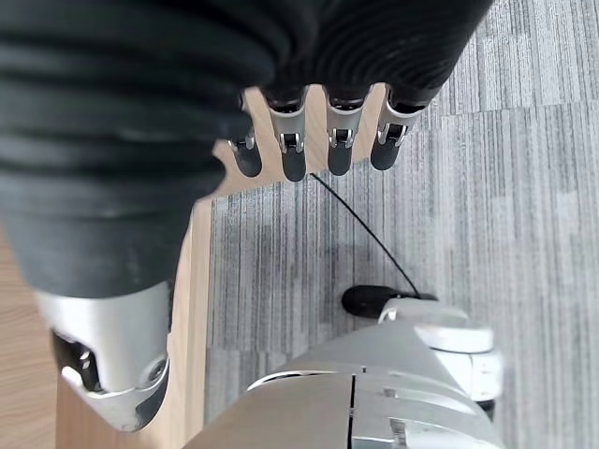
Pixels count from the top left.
<question>How far does the camera sit from the spot at <181, 333> in mm? Return JSON.</question>
<answer>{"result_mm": 567}</answer>
<question>Quick one: depth of the spot at <345, 290> in mm? Return JSON.</question>
<answer>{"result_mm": 547}</answer>
<question>In three-dimensional space, how far apart are the spot at <345, 290> and the spot at <183, 269> in mm? Return JSON.</question>
<answer>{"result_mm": 315}</answer>
<question>Need to know if the spot at <183, 269> is further from the camera than the spot at <234, 407>. Return JSON.</question>
<answer>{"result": true}</answer>
<question>Is it the case that the spot at <484, 32> is closer to the camera than the spot at <412, 79>? Return JSON.</question>
<answer>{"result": false}</answer>
<question>Report the depth value at the spot at <419, 134>. Answer in mm. Return JSON.</question>
<answer>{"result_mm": 535}</answer>
